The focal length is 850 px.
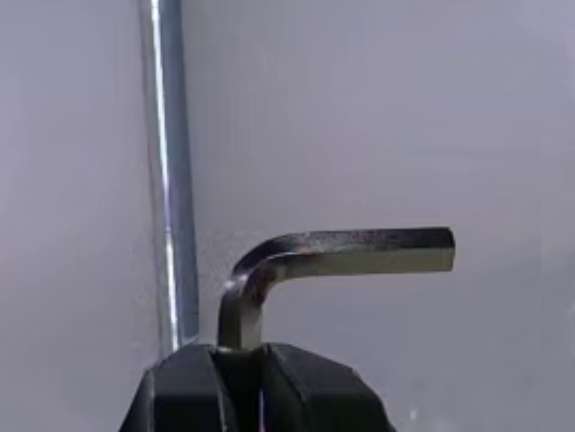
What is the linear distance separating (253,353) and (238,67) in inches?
29.25

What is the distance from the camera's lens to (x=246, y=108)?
2.679ft

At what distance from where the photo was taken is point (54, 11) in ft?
2.925

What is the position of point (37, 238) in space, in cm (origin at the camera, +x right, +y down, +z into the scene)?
(-27.1, 2.2, 89.7)

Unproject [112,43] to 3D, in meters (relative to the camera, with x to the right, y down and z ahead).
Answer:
(-0.179, -0.175, 0.869)

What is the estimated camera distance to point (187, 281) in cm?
83.1

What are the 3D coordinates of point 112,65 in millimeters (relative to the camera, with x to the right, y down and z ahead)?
(-179, -154, 869)

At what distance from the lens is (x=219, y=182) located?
823 millimetres

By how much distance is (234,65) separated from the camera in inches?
32.36

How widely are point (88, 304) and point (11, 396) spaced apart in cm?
15.4

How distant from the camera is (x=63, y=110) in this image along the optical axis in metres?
0.888

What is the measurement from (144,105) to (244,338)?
0.781 m

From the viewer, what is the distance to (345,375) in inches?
3.34

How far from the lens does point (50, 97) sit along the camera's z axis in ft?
2.930

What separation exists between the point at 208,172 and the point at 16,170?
9.22 inches

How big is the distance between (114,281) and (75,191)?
0.345ft

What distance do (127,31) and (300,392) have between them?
0.827 metres

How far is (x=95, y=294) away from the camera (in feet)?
2.860
